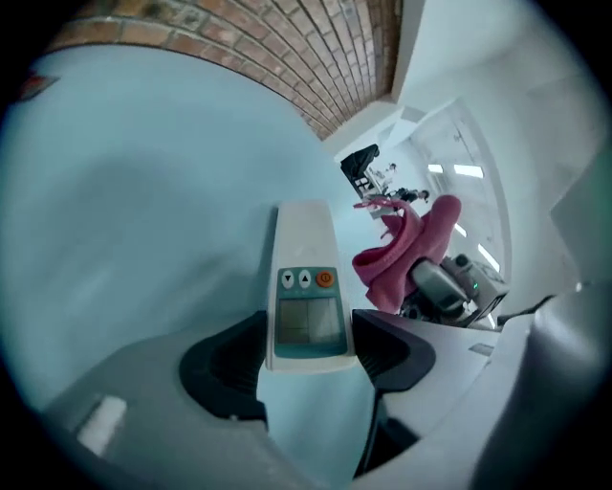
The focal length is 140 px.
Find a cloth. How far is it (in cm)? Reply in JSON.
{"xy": [412, 251], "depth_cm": 10.4}
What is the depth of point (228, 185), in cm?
12.3
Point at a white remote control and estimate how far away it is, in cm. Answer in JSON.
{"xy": [307, 287], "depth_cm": 9.0}
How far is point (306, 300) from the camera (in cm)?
8.6
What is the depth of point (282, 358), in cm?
7.0
